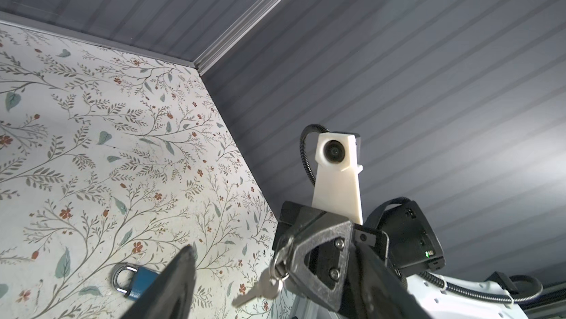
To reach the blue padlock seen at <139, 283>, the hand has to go left.
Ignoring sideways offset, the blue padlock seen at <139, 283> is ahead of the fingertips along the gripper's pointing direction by 0.135 m.
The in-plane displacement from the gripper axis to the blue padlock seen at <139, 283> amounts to 0.185 m to the left and 0.238 m down.
